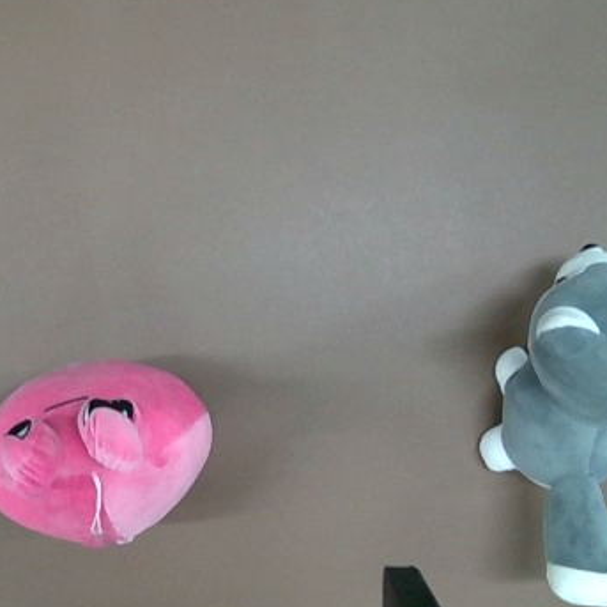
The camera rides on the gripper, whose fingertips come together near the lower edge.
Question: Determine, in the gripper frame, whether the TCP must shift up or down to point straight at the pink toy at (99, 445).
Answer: Down.

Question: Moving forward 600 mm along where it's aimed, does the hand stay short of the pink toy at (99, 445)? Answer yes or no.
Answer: No.

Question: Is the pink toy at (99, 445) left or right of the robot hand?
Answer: Left.

